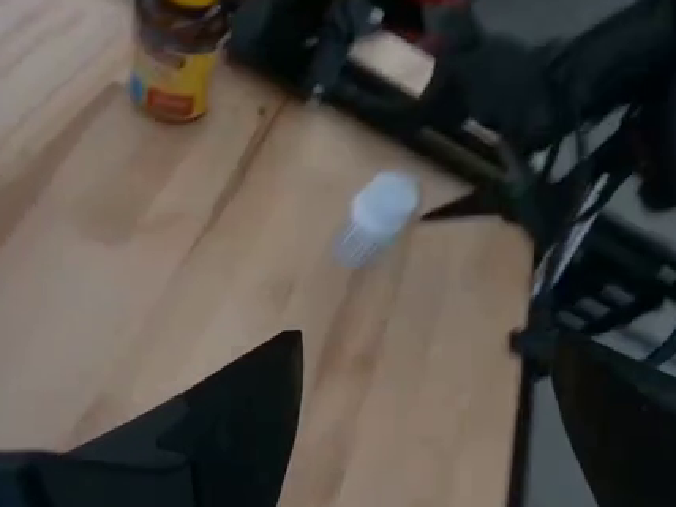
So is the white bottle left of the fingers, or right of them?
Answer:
Left
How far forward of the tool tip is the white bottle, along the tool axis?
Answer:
31.8 cm
